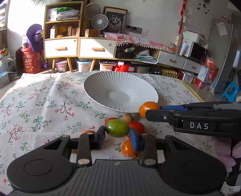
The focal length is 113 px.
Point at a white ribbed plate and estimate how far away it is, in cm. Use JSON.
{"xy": [120, 90], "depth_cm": 35.0}
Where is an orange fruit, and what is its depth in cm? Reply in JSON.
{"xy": [128, 148], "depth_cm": 18.1}
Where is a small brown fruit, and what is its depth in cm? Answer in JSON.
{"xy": [127, 118], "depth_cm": 23.9}
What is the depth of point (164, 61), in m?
1.24
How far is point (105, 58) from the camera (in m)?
1.11
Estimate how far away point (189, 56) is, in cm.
122.6
